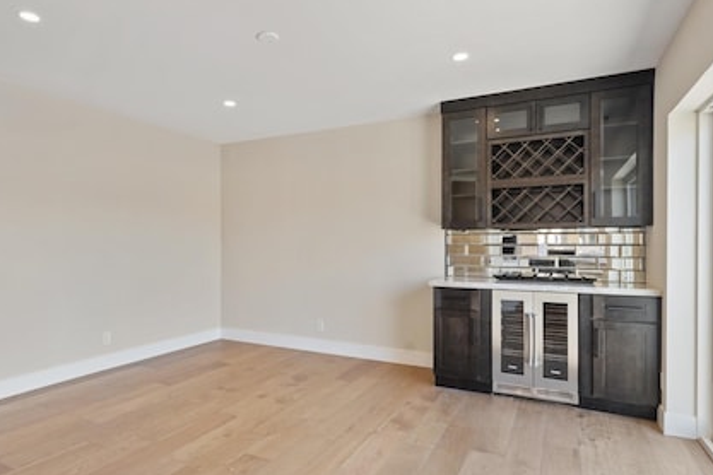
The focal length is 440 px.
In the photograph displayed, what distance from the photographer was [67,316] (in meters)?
3.82

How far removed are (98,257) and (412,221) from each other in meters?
3.20

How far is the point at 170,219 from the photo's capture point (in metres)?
4.93

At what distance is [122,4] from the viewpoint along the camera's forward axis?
2.31m

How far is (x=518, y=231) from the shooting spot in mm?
4178

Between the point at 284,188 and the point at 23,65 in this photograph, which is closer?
the point at 23,65

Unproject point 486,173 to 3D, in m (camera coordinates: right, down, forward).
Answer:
(1.15, -0.57, 4.05)

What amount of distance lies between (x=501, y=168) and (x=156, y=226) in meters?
3.66

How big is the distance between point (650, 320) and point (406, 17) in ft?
8.81

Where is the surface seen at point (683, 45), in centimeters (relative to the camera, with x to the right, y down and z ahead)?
(192, -114, 278)

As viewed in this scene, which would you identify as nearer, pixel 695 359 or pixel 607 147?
pixel 695 359

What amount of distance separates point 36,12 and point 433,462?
344cm

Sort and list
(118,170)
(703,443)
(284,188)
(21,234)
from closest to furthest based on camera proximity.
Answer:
(703,443) < (21,234) < (118,170) < (284,188)

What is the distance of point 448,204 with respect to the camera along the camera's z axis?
4.24 m

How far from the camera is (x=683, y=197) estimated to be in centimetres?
307

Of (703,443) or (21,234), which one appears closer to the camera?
(703,443)

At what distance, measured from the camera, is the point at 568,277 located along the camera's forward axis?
4.02 metres

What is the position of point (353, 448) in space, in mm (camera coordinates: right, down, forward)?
(-33, 1322, 2705)

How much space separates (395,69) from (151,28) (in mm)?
1726

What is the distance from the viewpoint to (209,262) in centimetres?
547

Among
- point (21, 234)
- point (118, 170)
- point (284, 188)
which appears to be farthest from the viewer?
point (284, 188)

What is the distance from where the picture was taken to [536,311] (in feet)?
11.9

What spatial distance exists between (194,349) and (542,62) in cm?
450
